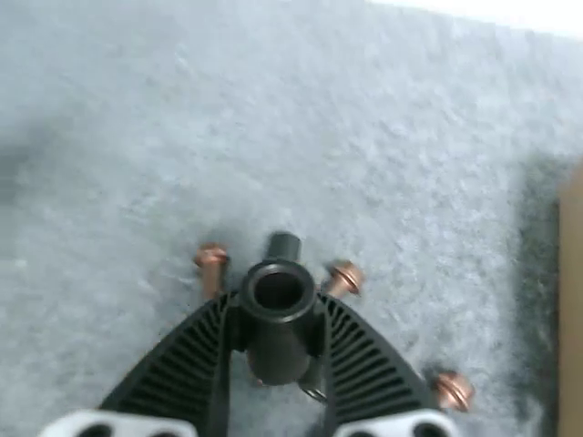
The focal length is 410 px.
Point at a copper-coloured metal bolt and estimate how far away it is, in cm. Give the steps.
Position in the image: (454, 391)
Edge pixels: (451, 407), (456, 372)
Apparent size = √((456 - 451)² + (407 - 372)²) = 35 px
Real size ≈ 1.4 cm
Distance = focal length × real size / apparent size = 410 × 1.4 / 35 = 16.4 cm
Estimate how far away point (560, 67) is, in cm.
31.2
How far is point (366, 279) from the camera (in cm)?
22.0
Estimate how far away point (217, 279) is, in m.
0.218
